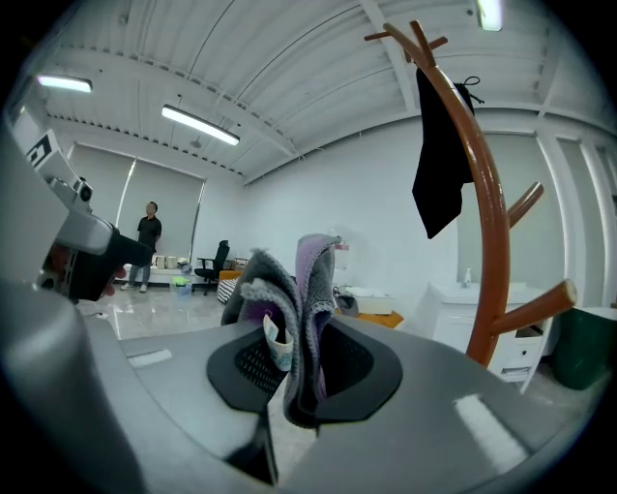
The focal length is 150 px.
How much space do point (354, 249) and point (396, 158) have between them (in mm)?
1178

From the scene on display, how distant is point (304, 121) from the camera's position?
1.707 meters

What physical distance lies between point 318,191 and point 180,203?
300.1 centimetres

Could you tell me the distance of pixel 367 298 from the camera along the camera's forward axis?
1.020 m

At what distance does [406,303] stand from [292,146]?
2721mm

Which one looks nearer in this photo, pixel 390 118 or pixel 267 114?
pixel 390 118

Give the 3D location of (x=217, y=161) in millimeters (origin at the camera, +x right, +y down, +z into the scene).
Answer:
(-2085, -1933, 2711)

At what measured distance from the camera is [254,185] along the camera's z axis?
3241 millimetres

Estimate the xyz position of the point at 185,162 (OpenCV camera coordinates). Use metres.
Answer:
(-2.714, -1.833, 2.351)

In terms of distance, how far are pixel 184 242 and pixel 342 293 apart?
345.6 cm

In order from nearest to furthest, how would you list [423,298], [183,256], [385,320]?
[385,320] < [423,298] < [183,256]

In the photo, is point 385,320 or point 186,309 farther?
point 186,309

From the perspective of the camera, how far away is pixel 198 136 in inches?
73.23

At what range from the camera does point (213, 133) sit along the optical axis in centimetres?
146.3

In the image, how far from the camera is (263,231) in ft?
9.020

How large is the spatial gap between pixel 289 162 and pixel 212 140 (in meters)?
1.551

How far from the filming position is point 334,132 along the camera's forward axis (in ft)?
6.063

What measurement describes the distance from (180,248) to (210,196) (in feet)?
4.495

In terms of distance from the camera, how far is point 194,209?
2780mm

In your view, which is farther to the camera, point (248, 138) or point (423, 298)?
point (248, 138)

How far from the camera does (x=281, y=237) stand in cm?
240.7

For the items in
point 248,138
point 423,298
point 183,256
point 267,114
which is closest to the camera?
point 423,298

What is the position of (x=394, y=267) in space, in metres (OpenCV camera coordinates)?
(0.850, 0.212, 1.331)
